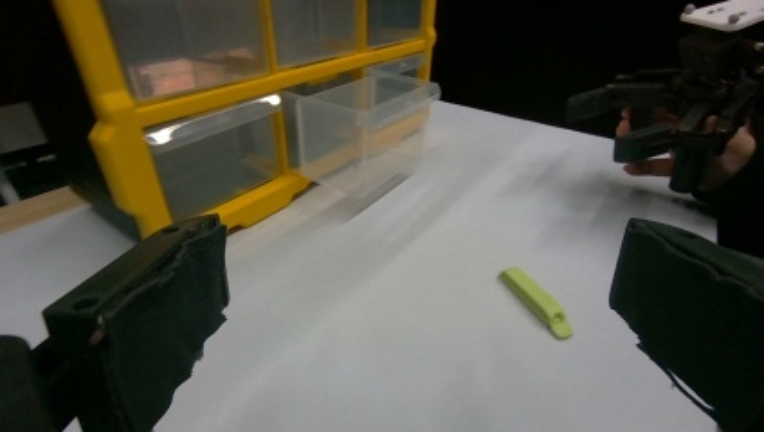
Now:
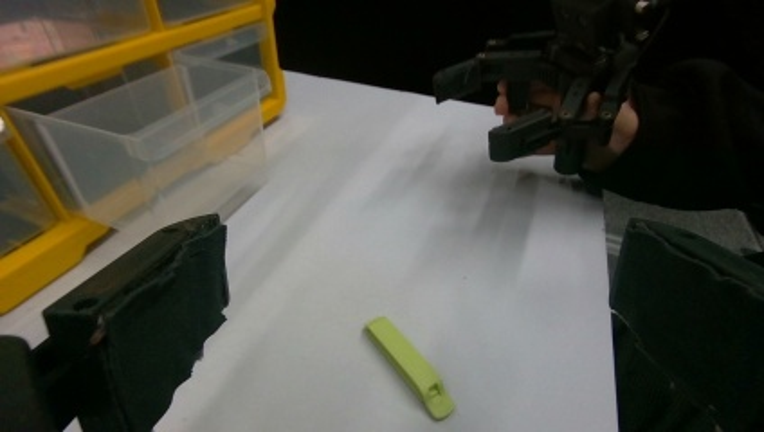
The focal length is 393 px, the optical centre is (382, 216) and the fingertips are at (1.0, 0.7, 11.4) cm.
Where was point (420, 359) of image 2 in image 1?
[547, 296]
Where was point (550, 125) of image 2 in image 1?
[669, 135]
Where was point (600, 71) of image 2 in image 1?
[720, 98]
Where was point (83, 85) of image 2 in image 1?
[314, 83]
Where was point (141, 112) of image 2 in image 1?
[353, 102]
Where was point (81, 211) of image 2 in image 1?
[299, 168]
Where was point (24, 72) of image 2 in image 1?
[288, 71]
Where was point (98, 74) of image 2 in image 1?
[324, 77]
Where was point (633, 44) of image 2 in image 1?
[752, 78]
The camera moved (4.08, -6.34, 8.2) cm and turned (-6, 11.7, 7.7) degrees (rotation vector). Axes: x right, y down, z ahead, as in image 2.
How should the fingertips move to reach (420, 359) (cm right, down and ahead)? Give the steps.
In image 1: (547, 296)
Lens distortion: small
With the camera's turn undone = (547, 296) rotated by (6, -11.7, -7.7) degrees = (463, 234)
Shift in y = 234 - 359 = -125 px
Pixels from centre = 234 - 216 = 18 px
Depth = (focal length * move down - pixels from centre * move ahead) / shift = (393 * (-6.34) - 18 * 8.2) / (-125) = (-2491.62 - 147.6) / (-125) = -2639.22 / (-125) = 21.1 cm
Right of the camera = (x - centre x) * depth / focal length = (420 - 382) * 21.1 / 393 = 2.0 cm
Down from the camera = (y - centre y) * depth / focal length = (359 - 216) * 21.1 / 393 = 7.7 cm
From the fingertips = (right, down, depth) - fingertips = (2.0, 7.7, 21.1) - (1.0, 0.7, 11.4) = (1.0, 7.0, 9.7) cm
If I closed now, would that point be between the fingertips? no
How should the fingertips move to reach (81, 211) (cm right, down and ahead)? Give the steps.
In image 1: (299, 168)
Lens distortion: small
With the camera's turn undone = (299, 168) rotated by (6, -11.7, -7.7) degrees = (199, 139)
Shift in x = 199 - 81 = 118 px
Pixels from centre = 199 - 382 = -183 px
Depth = (focal length * move right - pixels from centre * move ahead) / shift = (393 * 4.08 - (-183) * 8.2) / 118 = (1603.44 - (-1500.6)) / 118 = 3104.04 / 118 = 26.3 cm
Right of the camera: about -20.4 cm
Down from the camera: about -0.3 cm
From the fingertips = (right, down, depth) - fingertips = (-20.4, -0.3, 26.3) - (1.0, 0.7, 11.4) = (-21.4, -1.0, 14.9) cm
If I closed now, would that point be between the fingertips? no
